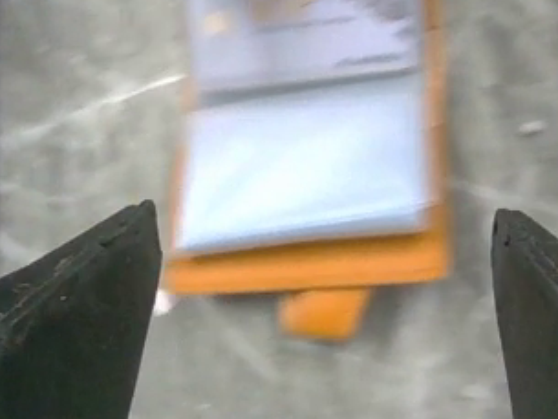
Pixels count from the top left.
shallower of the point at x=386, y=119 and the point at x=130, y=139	The point at x=386, y=119
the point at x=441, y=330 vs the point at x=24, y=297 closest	The point at x=24, y=297
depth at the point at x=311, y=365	0.31 m
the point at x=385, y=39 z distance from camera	0.29 m
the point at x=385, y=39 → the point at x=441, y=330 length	0.11 m
